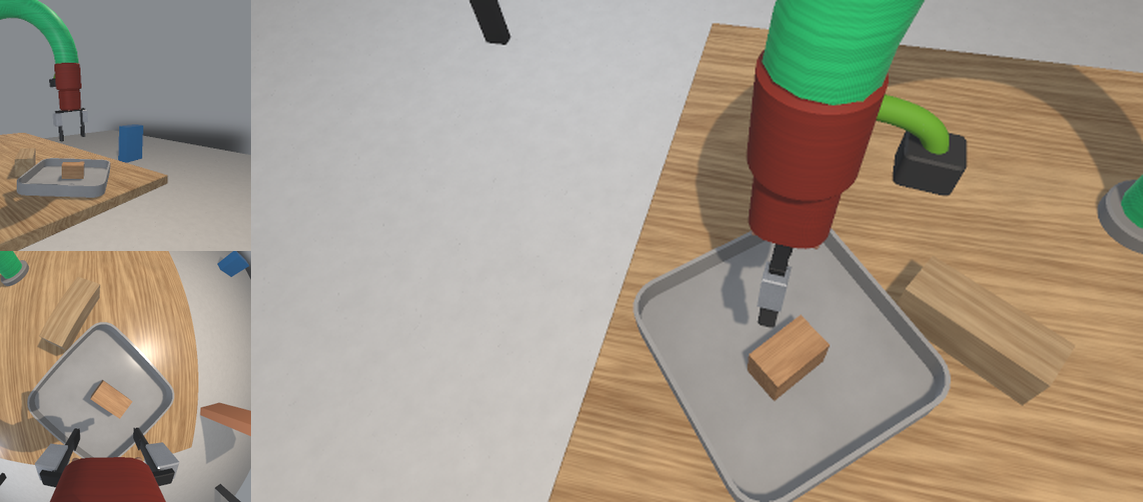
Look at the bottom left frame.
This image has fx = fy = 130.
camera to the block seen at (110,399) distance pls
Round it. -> 22 centimeters
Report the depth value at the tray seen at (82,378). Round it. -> 25 centimeters
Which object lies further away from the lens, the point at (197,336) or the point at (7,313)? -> The point at (197,336)
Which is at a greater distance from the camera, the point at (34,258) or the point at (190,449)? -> The point at (190,449)
